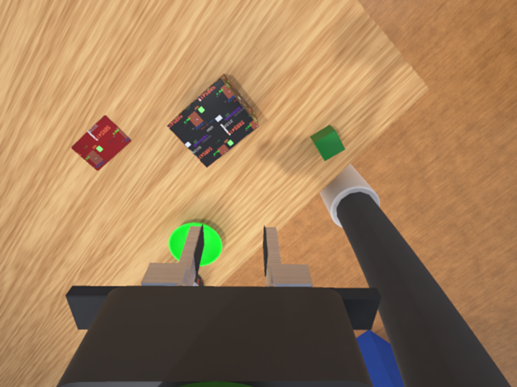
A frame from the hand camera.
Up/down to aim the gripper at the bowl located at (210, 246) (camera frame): down
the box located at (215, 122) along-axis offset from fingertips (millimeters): 260
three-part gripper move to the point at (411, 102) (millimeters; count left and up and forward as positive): (-265, 10, 339)
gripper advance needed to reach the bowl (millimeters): 324
